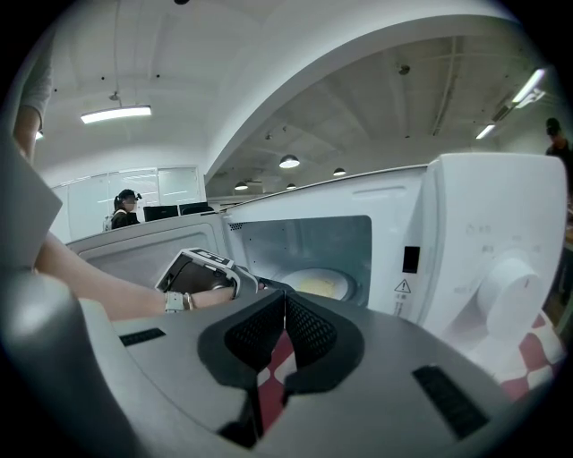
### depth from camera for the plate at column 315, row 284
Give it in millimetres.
281 millimetres

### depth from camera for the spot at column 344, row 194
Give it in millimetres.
111 millimetres

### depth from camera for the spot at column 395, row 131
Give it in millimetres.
3071 millimetres

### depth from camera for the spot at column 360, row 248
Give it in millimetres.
352 millimetres

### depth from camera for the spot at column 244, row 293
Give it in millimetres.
136 millimetres

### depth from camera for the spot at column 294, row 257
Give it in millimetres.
466 millimetres

